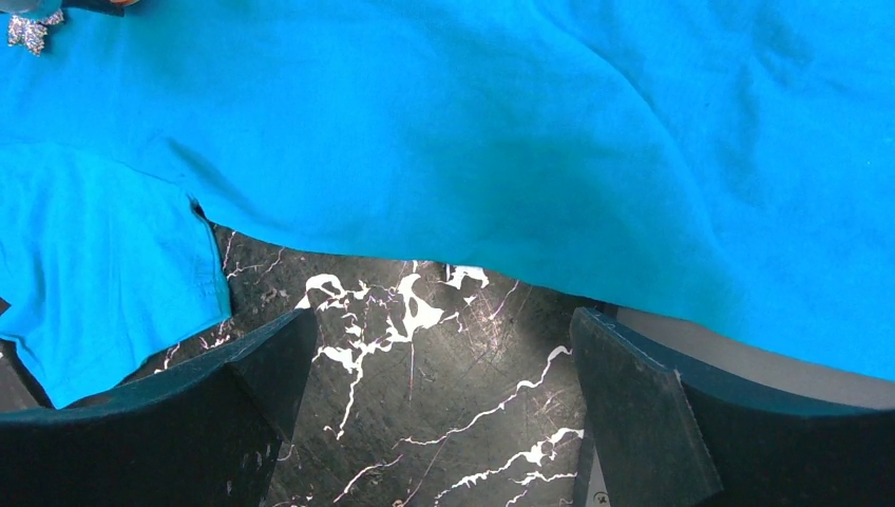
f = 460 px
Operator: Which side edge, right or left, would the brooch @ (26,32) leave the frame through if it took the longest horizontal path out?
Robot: Right
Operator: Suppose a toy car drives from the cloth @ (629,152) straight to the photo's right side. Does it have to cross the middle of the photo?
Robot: No
